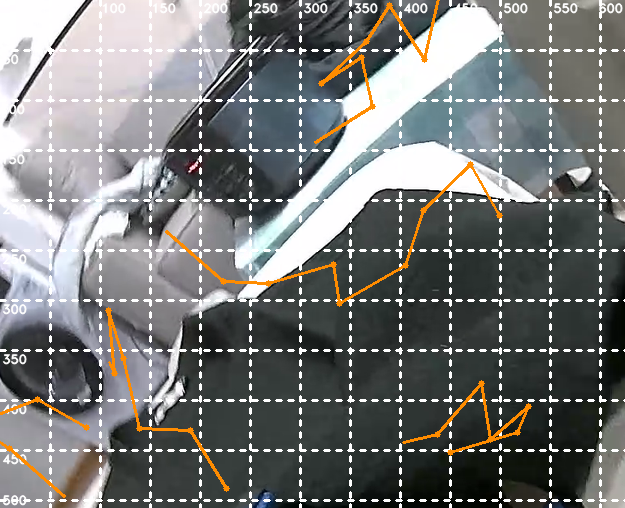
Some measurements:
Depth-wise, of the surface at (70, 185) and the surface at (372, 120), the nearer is the surface at (372, 120).
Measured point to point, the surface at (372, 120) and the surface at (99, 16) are 2.24 m apart.
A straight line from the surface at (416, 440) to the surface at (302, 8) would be 1.20 m long.
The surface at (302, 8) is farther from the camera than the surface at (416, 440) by 1.00 m.
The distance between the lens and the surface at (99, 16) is 2.32 m.
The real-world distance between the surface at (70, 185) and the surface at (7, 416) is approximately 1.34 m.
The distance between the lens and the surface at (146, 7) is 2.36 m.
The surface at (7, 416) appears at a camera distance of 2.32 m.
